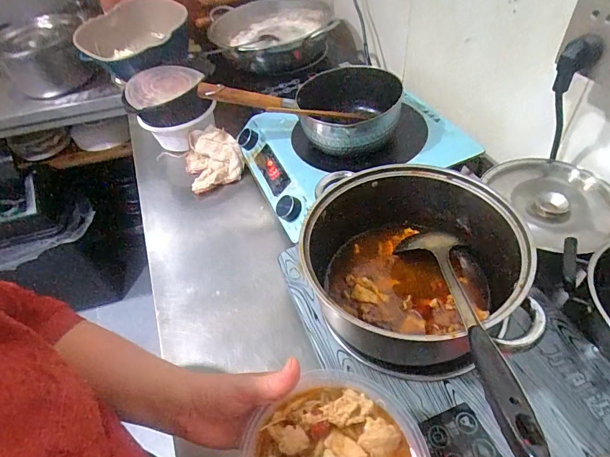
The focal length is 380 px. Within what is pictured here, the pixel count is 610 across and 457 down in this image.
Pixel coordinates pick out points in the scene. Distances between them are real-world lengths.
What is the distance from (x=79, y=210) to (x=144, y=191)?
24.75 inches

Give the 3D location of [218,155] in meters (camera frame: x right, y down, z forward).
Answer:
(-0.184, -0.154, 0.814)

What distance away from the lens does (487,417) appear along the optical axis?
0.388m

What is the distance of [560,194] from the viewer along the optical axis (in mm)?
512

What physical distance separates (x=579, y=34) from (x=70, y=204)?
1.534 meters

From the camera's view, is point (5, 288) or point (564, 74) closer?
point (564, 74)

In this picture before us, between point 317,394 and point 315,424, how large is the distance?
0.028 meters

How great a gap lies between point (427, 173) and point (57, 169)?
1415mm

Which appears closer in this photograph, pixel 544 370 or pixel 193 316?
pixel 544 370

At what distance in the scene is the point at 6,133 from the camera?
1.271 meters

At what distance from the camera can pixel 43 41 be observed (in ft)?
3.883

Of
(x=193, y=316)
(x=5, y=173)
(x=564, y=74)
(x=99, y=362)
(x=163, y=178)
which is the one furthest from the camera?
(x=5, y=173)

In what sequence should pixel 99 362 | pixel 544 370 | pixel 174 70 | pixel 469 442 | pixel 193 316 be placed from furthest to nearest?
pixel 174 70, pixel 193 316, pixel 544 370, pixel 469 442, pixel 99 362

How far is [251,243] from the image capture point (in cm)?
87.9

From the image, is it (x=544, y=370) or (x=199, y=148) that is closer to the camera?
(x=544, y=370)

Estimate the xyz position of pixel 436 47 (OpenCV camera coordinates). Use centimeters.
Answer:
(25.4, -35.2, 74.2)

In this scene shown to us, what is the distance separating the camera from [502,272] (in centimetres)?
43.9

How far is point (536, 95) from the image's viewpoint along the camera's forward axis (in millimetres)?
873

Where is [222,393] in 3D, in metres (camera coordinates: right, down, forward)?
(-0.070, 0.141, 0.327)

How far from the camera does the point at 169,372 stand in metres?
0.345

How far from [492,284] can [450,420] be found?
15.7 centimetres

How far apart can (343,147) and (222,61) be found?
46.8 cm

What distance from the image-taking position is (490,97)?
2.929ft
